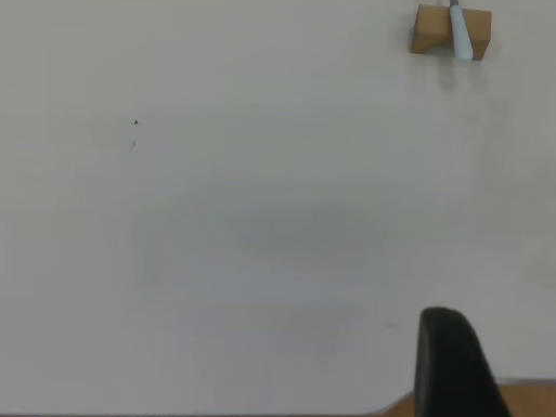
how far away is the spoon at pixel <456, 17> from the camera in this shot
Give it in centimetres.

54.1 centimeters.

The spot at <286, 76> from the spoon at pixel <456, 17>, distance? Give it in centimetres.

14.8 centimeters.

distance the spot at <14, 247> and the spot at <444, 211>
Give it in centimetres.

32.8 centimeters.

